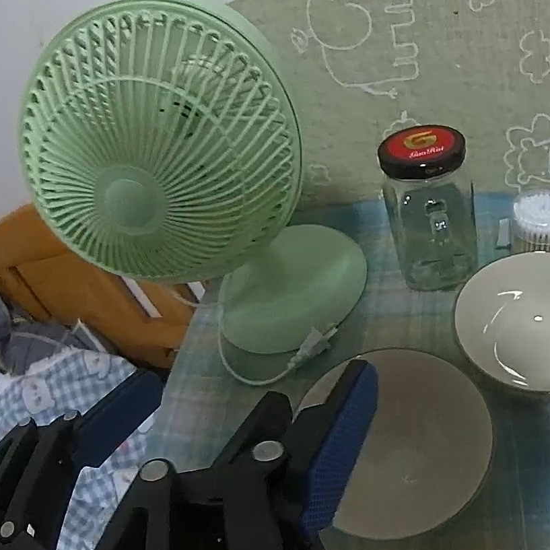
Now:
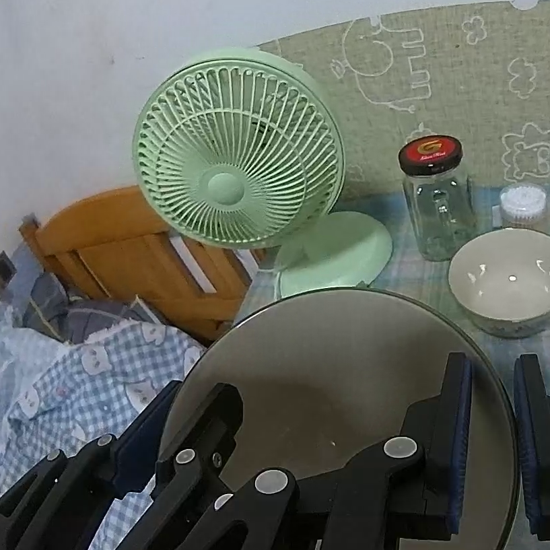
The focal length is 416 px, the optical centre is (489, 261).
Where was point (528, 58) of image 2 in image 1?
[545, 31]
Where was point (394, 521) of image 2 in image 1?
on the gripper
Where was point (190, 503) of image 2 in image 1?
on the gripper
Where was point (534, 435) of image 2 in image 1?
on the gripper
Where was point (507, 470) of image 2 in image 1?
on the gripper
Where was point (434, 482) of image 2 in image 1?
on the gripper
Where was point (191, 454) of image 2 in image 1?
on the gripper
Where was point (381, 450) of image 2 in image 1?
on the gripper
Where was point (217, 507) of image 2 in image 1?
on the gripper
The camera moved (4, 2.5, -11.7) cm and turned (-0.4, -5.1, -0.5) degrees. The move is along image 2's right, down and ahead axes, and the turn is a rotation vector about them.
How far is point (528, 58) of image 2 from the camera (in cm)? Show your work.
In image 1: (545, 31)
Lens distortion: too large to triangulate
Depth by eye: about 46.7 cm
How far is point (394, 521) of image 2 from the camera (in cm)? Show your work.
In image 1: it moves with the camera, so can't triangulate
Depth by eye: about 6.5 cm
